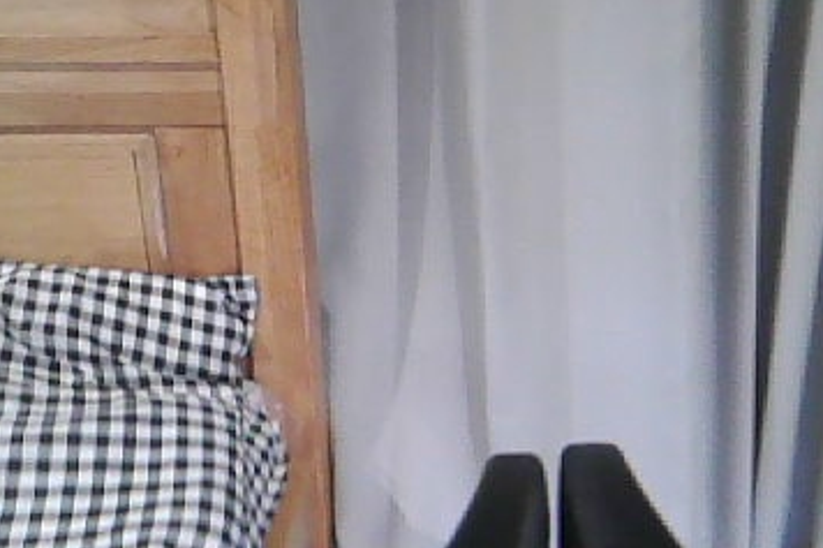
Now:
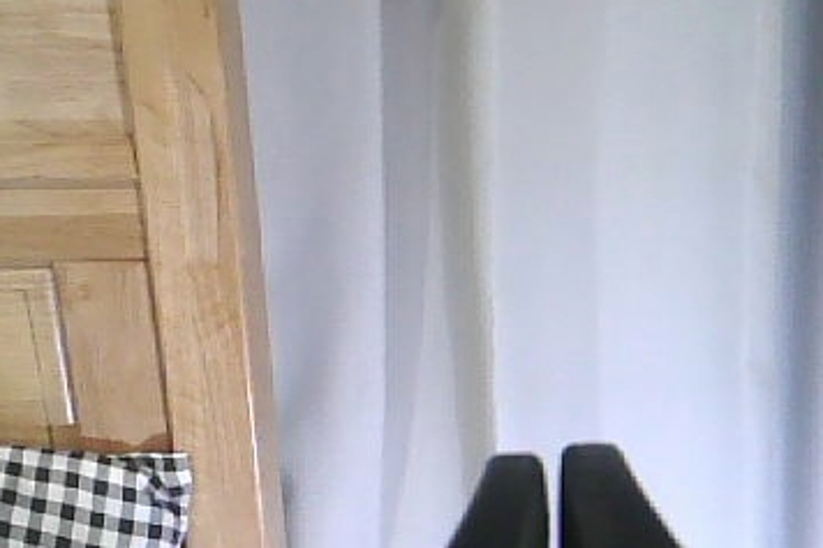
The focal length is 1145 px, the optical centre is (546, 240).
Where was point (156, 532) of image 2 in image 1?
[230, 335]
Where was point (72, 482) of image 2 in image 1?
[168, 295]
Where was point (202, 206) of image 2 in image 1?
[266, 84]
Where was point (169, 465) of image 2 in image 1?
[239, 285]
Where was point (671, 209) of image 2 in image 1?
[618, 99]
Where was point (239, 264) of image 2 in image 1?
[292, 129]
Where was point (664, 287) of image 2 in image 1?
[613, 161]
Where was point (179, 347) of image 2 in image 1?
[247, 193]
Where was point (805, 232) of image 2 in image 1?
[727, 125]
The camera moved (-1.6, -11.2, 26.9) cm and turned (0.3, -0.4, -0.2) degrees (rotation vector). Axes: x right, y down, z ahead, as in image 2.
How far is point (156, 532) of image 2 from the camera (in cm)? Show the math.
In image 1: (230, 335)
Lens distortion: small
Corrected for the turn = (230, 335) rotated by (-0.3, 0.4, 0.2) degrees = (238, 340)
Shift in y = 340 - 532 = -192 px
Pixels from centre = 340 - 240 = 100 px
Depth = (focal length * move down - pixels from centre * move ahead) / shift = (1145 * (-11.2) - 100 * 26.9) / (-192) = (-12824 - 2690) / (-192) = -15514 / (-192) = 80.8 cm
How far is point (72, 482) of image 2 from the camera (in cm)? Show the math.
In image 1: (168, 295)
Lens distortion: small
Corrected for the turn = (168, 295) rotated by (-0.3, 0.4, 0.2) degrees = (177, 300)
Shift in y = 300 - 482 = -182 px
Pixels from centre = 300 - 240 = 60 px
Depth = (focal length * move down - pixels from centre * move ahead) / shift = (1145 * (-11.2) - 60 * 26.9) / (-182) = (-12824 - 1614) / (-182) = -14438 / (-182) = 79.3 cm
